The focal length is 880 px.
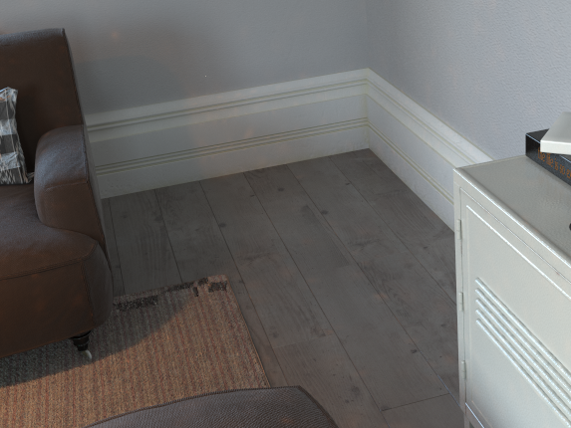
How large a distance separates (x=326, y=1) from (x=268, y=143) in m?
0.65

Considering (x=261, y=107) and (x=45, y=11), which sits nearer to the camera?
(x=45, y=11)

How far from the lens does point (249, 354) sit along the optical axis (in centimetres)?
253

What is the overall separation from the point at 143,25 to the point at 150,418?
85.1 inches

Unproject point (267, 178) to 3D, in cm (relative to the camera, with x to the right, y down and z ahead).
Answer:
(-7, -15, 369)

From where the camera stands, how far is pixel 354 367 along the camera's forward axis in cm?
244

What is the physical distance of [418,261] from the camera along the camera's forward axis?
2.93m

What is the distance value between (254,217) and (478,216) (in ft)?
5.89

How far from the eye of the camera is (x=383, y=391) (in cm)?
233

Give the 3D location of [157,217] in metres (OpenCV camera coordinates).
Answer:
(-0.49, 0.01, 3.45)

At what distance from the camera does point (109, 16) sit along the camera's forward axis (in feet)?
11.2

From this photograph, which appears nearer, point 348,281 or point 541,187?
point 541,187

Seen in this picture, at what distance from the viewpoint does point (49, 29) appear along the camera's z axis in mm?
2909

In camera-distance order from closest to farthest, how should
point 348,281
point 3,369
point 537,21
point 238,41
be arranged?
point 537,21, point 3,369, point 348,281, point 238,41

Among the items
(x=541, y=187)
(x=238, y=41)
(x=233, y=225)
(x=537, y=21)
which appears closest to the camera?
(x=541, y=187)

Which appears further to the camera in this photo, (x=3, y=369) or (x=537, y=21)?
(x=3, y=369)

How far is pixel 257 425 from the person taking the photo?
157cm

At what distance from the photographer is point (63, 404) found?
2408mm

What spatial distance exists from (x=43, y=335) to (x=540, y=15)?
1.58 meters

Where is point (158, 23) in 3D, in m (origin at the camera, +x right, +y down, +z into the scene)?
(-0.50, -0.76, 3.48)

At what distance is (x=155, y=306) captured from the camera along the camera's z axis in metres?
2.82

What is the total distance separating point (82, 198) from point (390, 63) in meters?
1.54

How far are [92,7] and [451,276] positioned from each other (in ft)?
5.64
